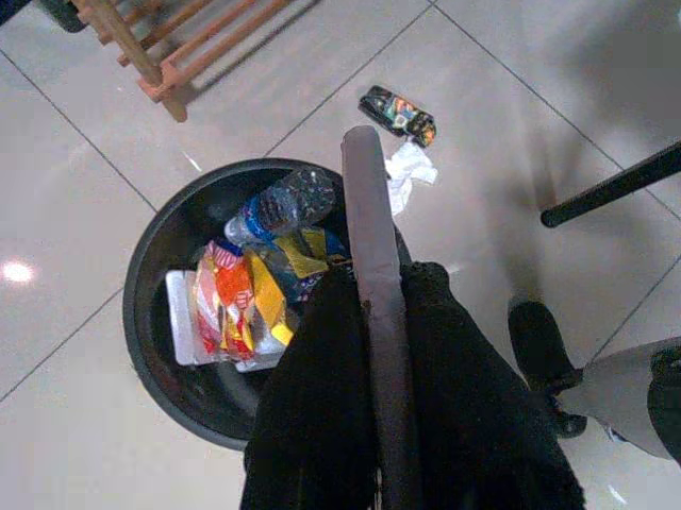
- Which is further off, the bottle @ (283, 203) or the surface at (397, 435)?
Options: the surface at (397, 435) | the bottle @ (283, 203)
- the bottle @ (283, 203)
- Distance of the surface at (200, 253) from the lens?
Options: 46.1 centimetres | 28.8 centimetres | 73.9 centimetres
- 46.1 centimetres
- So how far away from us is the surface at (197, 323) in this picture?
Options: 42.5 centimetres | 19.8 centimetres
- 42.5 centimetres
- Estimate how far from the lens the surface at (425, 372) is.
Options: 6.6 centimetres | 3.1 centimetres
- 6.6 centimetres
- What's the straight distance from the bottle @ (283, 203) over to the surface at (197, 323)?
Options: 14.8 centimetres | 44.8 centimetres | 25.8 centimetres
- 14.8 centimetres
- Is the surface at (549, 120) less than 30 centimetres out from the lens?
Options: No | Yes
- No
